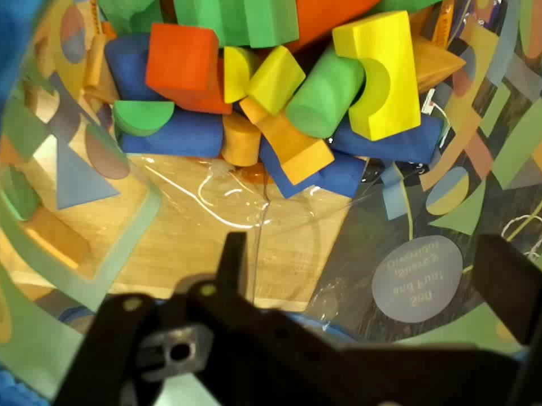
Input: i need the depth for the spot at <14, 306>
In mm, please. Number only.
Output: 179
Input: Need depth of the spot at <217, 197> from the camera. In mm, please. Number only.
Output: 405
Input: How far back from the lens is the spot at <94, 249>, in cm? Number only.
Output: 44.1
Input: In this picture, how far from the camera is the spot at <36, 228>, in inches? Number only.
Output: 15.2
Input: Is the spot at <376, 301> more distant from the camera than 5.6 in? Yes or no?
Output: yes
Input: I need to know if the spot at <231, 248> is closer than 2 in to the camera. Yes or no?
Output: no
